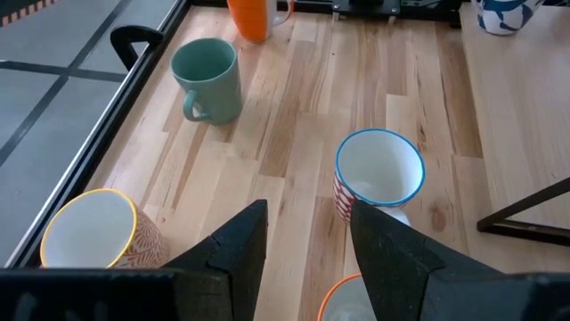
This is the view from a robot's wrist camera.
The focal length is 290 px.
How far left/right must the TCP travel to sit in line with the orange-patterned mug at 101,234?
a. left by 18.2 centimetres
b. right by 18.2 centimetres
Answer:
a
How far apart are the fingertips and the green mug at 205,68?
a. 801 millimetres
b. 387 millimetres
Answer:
b
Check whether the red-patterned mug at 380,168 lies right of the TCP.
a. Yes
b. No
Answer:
a
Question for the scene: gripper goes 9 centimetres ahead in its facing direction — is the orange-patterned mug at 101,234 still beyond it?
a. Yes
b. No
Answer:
a
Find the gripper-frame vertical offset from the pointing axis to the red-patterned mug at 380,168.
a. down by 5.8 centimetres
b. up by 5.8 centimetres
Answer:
a
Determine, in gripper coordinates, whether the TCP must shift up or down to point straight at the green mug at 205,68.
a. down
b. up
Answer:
b
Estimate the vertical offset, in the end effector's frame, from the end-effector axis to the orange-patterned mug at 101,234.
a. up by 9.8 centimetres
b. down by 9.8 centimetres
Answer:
b
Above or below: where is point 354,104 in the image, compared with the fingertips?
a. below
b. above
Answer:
b
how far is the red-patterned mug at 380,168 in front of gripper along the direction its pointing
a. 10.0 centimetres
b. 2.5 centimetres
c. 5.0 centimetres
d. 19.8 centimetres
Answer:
d
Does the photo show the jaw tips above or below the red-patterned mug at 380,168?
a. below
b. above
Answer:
a
